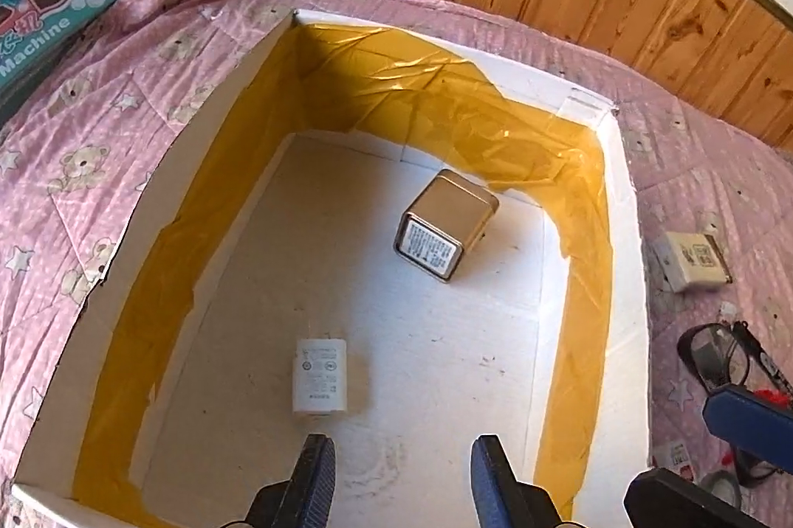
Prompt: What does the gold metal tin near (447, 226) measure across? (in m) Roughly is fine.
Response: about 0.05 m

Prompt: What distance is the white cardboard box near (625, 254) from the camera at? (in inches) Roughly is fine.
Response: about 8 in

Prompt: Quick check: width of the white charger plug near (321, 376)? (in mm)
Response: about 30 mm

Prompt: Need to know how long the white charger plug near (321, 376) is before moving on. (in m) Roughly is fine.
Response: about 0.04 m

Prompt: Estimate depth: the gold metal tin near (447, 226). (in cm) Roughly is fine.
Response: about 27 cm

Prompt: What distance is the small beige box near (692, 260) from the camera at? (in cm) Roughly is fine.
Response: about 34 cm

